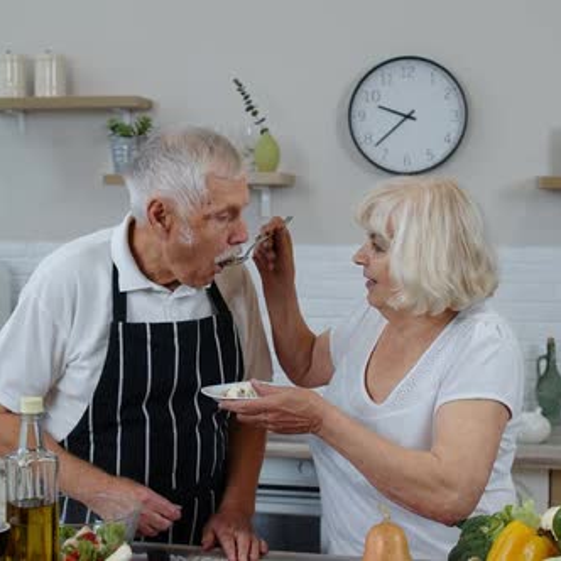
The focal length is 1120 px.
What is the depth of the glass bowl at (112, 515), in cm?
185.0
